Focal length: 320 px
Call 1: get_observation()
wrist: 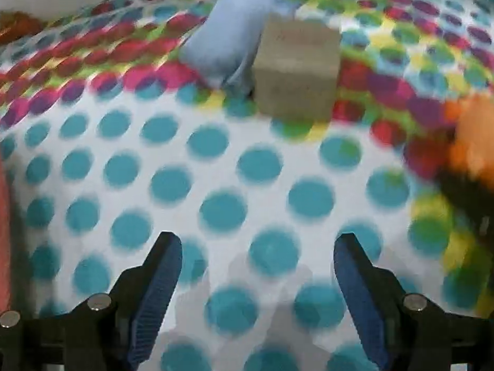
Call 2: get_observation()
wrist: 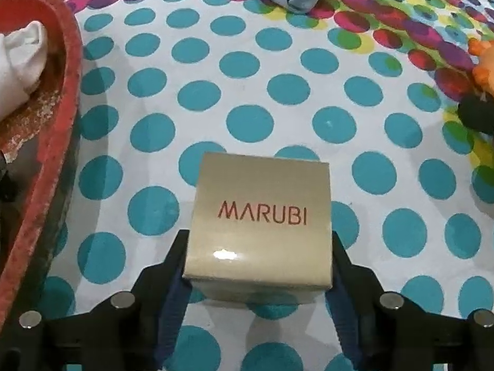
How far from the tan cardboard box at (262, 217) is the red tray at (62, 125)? About 9.1 centimeters
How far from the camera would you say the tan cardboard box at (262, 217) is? About 9.2 centimeters
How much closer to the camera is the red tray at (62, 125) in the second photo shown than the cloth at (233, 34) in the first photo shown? 6.4 centimeters
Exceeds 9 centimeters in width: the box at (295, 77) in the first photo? No
